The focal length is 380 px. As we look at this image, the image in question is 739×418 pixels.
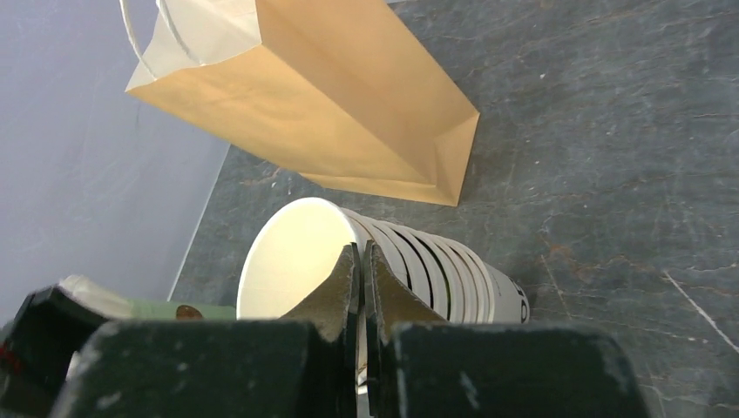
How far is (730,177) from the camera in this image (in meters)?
0.28

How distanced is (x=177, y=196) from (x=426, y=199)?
1.879 ft

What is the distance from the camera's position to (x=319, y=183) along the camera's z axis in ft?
1.68

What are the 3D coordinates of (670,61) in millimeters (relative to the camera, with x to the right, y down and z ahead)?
(264, -130, 325)

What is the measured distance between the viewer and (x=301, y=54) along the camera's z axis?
0.23 metres

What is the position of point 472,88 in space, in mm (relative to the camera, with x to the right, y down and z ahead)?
(123, -143, 439)

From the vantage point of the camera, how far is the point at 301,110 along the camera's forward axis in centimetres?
27.3

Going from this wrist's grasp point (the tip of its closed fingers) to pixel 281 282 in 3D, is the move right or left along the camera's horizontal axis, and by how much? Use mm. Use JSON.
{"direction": "left", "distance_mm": 45}

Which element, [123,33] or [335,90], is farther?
[123,33]

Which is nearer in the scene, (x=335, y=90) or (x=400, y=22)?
(x=335, y=90)

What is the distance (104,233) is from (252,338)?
0.81 m

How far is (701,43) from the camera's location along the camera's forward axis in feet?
1.03

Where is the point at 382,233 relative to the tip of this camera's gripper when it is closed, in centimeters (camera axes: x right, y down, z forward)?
(0.9, -0.5, 3.6)

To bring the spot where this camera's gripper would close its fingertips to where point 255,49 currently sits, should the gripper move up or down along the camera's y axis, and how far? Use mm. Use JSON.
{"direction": "up", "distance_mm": 108}

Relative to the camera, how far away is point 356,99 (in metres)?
0.27

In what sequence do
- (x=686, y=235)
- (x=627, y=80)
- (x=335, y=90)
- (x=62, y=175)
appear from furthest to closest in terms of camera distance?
(x=62, y=175), (x=627, y=80), (x=686, y=235), (x=335, y=90)

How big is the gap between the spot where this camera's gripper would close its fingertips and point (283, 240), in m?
0.07

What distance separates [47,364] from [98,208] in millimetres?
527

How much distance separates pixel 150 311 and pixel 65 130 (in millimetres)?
370

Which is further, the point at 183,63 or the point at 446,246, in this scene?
the point at 183,63

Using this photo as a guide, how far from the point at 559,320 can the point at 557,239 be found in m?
0.07

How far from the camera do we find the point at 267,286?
0.663 feet

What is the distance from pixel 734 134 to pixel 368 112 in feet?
0.92

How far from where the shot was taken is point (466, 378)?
3.1 centimetres

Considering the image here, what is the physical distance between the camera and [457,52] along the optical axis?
0.47 m

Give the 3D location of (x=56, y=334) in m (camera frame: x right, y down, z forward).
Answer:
(-0.217, 0.087, 0.260)

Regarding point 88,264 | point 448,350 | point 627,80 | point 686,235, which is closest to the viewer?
point 448,350
